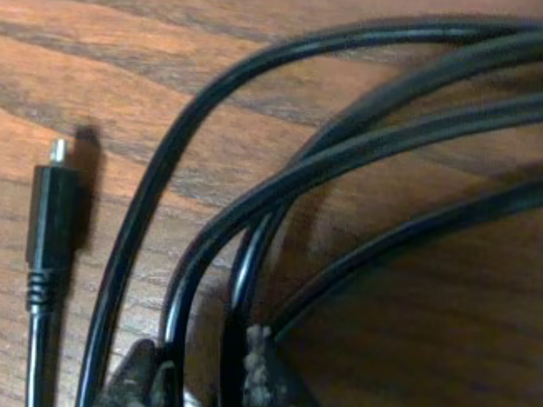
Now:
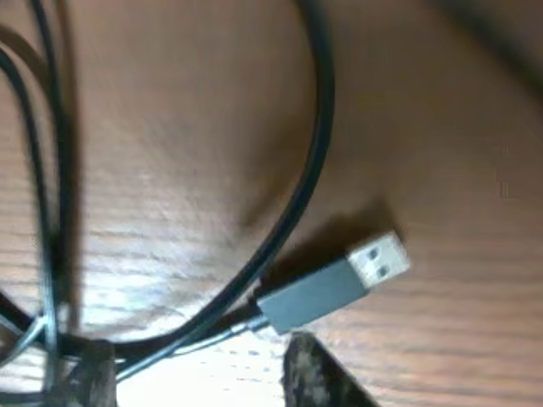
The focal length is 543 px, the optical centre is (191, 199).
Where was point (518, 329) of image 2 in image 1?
out of view
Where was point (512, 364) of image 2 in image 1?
out of view
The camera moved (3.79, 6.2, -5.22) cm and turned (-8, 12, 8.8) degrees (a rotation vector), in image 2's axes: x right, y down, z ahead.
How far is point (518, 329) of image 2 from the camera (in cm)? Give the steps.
Same point in image 1: out of view, so can't triangulate
Estimated depth ≈ 14.4 cm
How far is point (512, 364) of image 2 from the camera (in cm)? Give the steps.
Same point in image 1: out of view, so can't triangulate
Estimated depth ≈ 14.5 cm
